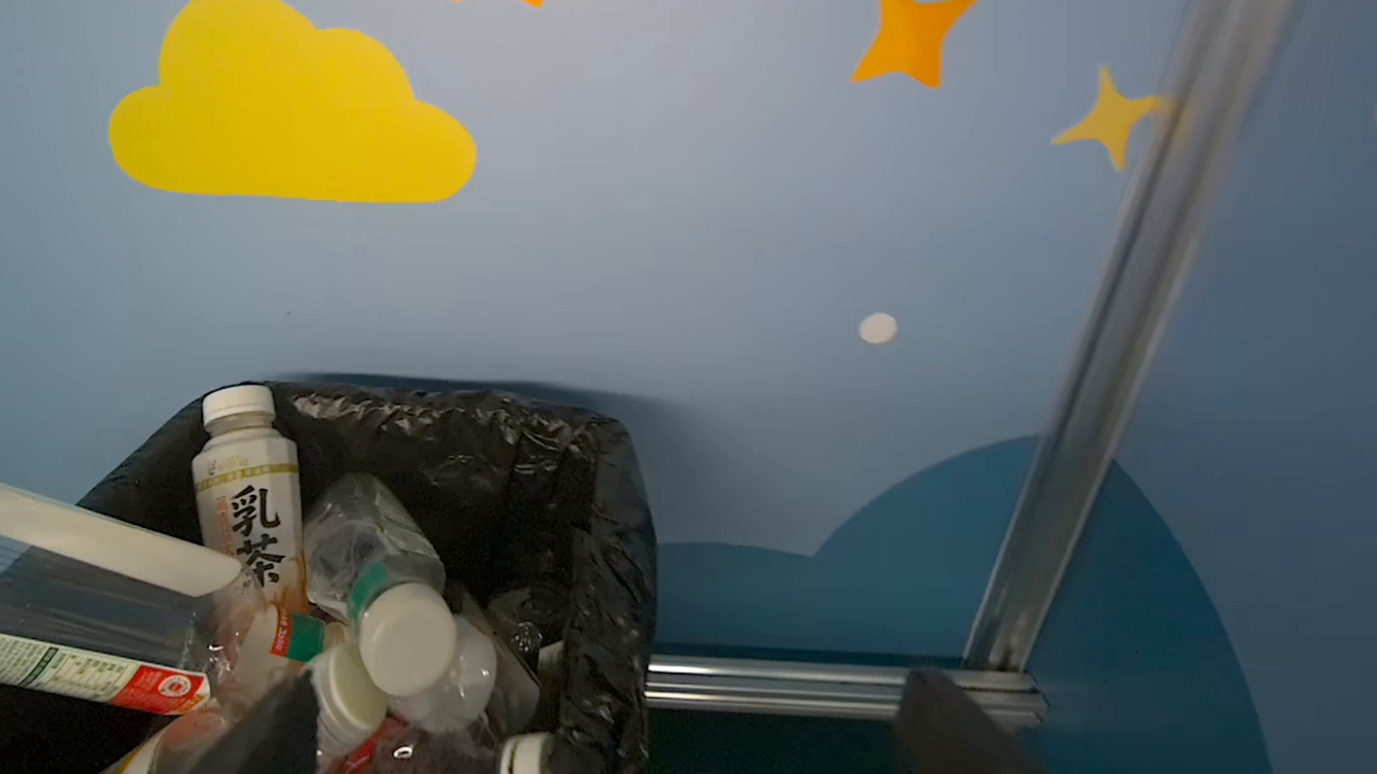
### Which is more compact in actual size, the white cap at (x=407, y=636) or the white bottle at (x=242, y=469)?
The white cap.

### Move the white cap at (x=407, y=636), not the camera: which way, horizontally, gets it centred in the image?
Right.

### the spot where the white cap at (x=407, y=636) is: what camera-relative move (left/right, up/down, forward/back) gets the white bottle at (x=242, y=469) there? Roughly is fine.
0.13 m to the right, 0.05 m down, 0.11 m back.

